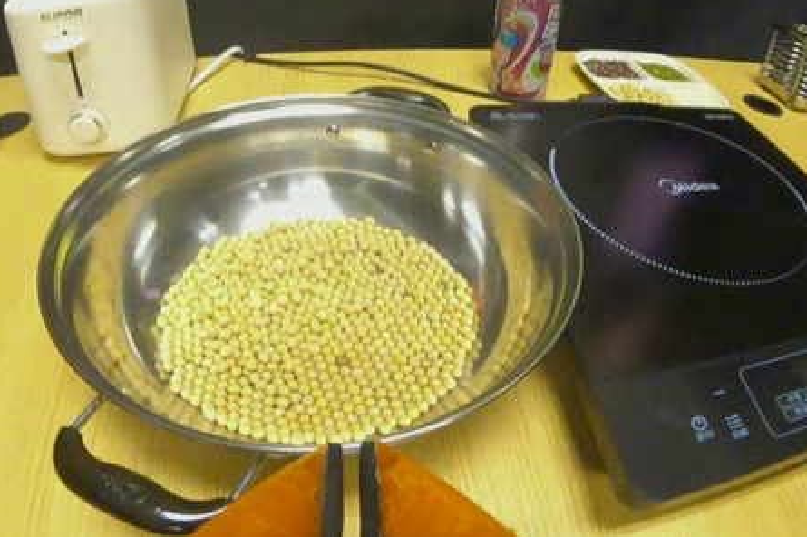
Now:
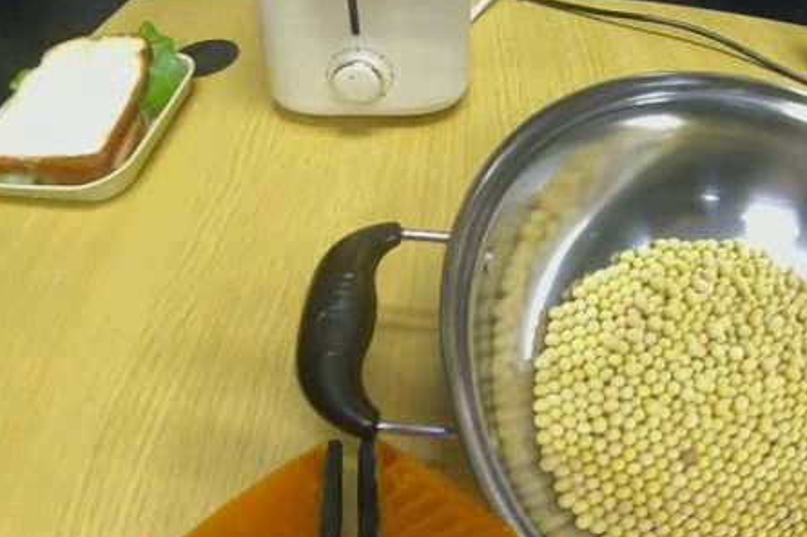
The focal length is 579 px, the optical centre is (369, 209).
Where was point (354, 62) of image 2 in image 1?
[80, 115]
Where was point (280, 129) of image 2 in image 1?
[46, 166]
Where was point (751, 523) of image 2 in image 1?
[319, 385]
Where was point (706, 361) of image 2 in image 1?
[291, 281]
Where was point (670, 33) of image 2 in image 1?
[358, 72]
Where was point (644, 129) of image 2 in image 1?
[230, 145]
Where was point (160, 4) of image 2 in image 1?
out of view
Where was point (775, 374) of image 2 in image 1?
[350, 288]
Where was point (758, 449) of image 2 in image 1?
[327, 335]
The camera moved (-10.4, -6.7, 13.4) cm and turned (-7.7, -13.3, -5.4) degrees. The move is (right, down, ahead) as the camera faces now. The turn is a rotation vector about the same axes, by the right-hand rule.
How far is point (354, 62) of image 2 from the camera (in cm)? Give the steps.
Same point in image 1: (80, 115)
Lens distortion: too large to triangulate
Depth ≈ 28.7 cm
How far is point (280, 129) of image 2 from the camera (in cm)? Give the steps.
Same point in image 1: (46, 166)
Lens distortion: too large to triangulate
Depth ≈ 33.0 cm
